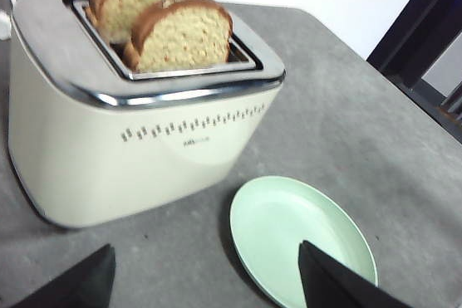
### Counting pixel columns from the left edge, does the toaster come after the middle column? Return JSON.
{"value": "no"}

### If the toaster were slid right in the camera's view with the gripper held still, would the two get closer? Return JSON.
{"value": "yes"}

